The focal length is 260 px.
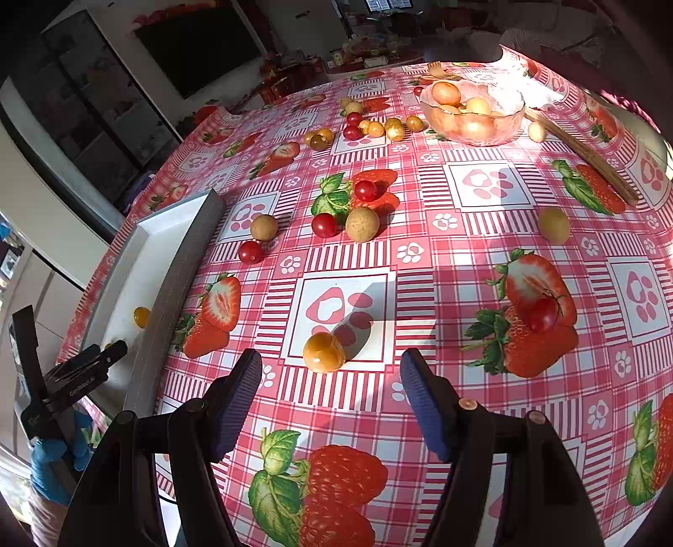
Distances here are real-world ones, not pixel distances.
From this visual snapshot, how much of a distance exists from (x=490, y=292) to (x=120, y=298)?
0.470 metres

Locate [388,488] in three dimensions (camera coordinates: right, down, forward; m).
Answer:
(0.032, 0.109, 0.107)

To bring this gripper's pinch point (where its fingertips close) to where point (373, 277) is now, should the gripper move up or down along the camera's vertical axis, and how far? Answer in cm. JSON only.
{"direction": "up", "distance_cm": 4.4}

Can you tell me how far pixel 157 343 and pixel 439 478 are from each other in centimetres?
25.2

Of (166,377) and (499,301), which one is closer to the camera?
(499,301)

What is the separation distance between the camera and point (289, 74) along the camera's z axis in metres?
2.466

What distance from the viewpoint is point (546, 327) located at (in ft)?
0.349

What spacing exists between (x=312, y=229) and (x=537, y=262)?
0.178m

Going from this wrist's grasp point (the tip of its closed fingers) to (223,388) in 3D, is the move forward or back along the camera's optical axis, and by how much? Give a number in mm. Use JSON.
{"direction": "back", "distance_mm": 44}

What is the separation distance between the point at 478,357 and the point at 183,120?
276.1 centimetres

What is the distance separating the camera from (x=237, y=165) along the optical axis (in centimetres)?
38.8

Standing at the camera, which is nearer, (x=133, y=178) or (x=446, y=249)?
(x=446, y=249)

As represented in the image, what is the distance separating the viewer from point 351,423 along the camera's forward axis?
135mm

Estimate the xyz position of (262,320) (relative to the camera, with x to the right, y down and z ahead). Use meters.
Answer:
(-0.053, 0.026, 0.196)

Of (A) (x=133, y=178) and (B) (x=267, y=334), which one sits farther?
(A) (x=133, y=178)

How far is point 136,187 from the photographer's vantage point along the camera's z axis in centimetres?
112.5

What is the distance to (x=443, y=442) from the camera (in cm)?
6.2

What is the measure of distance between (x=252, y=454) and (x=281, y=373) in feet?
0.204

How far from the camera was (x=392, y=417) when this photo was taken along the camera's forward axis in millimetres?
129

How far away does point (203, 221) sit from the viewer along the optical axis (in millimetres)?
273

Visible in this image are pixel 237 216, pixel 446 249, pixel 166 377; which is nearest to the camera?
pixel 446 249

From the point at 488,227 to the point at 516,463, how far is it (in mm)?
166

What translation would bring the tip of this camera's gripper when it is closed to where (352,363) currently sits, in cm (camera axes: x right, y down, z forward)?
(1.3, 1.0, 2.5)

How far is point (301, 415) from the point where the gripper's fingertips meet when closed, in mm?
50

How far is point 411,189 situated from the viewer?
212mm

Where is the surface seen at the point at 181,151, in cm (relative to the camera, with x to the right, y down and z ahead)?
(-34.2, -31.4, 46.4)

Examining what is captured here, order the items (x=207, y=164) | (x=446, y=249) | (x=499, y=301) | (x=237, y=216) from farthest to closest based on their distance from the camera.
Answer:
1. (x=207, y=164)
2. (x=237, y=216)
3. (x=446, y=249)
4. (x=499, y=301)
